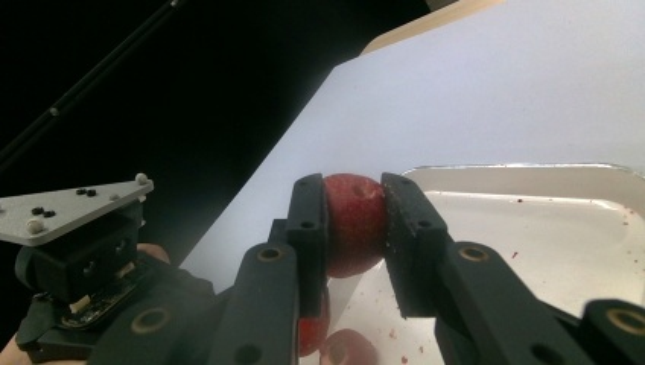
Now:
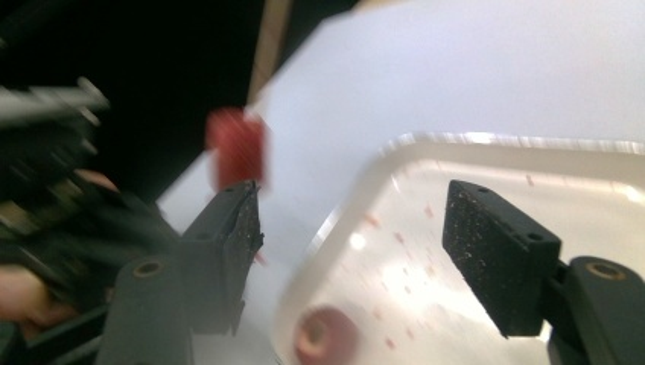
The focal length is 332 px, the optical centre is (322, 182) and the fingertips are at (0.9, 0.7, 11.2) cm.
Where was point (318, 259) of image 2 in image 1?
[338, 289]
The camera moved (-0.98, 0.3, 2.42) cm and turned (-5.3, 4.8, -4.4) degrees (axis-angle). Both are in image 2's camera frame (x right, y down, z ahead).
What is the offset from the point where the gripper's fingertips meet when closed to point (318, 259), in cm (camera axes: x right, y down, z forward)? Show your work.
Match in image 1: (338, 289)
Lens distortion: small
Corrected for the turn = (338, 289) rotated by (5.3, -4.8, 4.4) degrees = (303, 256)
Disparity in x = 303 - 318 = -15 px
Pixels from centre = 303 - 322 = -19 px
Depth = (focal length * move right - pixels from centre * move ahead) / disparity = (332 * (-0.98) - (-19) * 2.42) / (-15) = (-325.36 - (-45.98)) / (-15) = -279.38 / (-15) = 18.6 cm
Right of the camera = (x - centre x) * depth / focal length = (318 - 322) * 18.6 / 332 = -0.2 cm
Down from the camera = (y - centre y) * depth / focal length = (259 - 182) * 18.6 / 332 = 4.3 cm
Offset = (right, down, depth) - fingertips = (-0.2, 4.3, 18.6) - (0.9, 0.7, 11.2) = (-1.1, 3.6, 7.4) cm
Between the fingers? no
